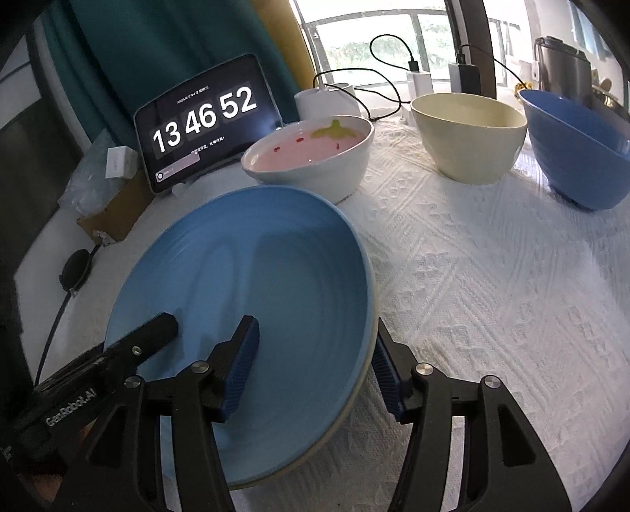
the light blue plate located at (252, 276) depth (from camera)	15.4 cm.
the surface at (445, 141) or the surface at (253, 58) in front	The surface at (445, 141).
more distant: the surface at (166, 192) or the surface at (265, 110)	The surface at (166, 192).
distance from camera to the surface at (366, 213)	19.5 cm.
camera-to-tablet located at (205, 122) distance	31.8 cm.
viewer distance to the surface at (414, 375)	7.1 cm.
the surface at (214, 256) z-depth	17.3 cm.
